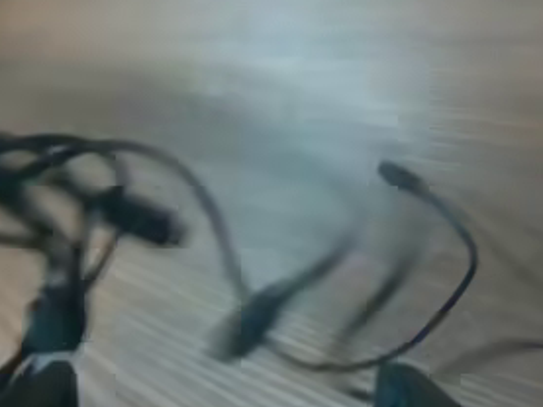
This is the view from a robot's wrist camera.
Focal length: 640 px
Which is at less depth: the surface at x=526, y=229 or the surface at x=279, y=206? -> the surface at x=526, y=229
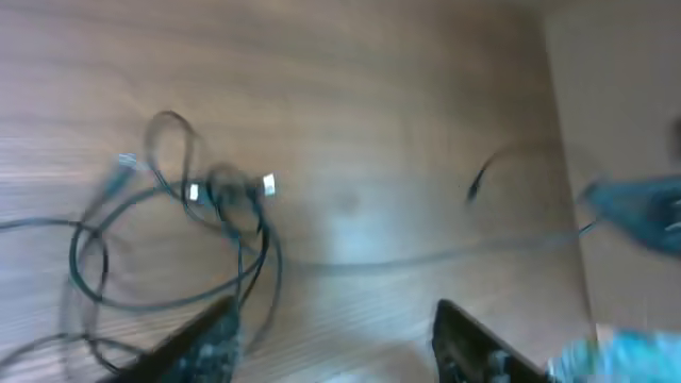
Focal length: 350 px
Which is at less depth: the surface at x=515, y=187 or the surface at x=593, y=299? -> the surface at x=515, y=187
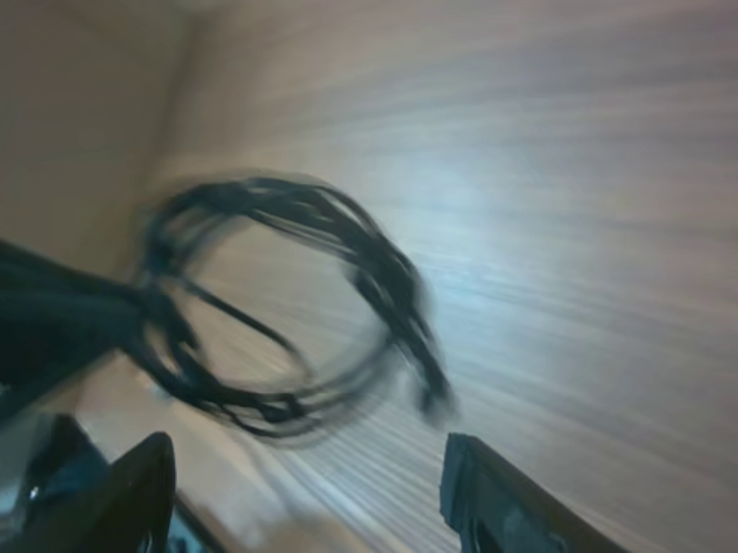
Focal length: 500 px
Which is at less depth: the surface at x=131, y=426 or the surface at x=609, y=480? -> the surface at x=609, y=480
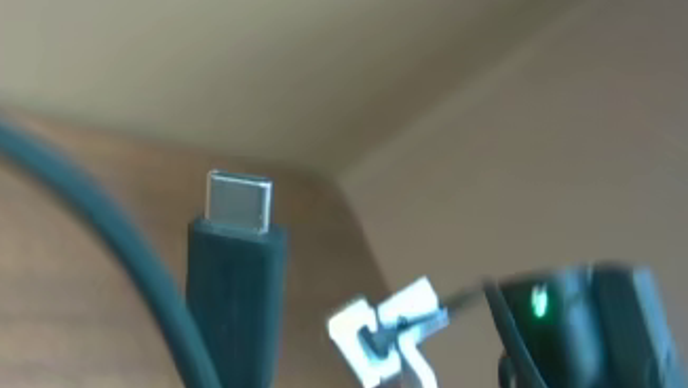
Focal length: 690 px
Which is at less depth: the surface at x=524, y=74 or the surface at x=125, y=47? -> the surface at x=125, y=47
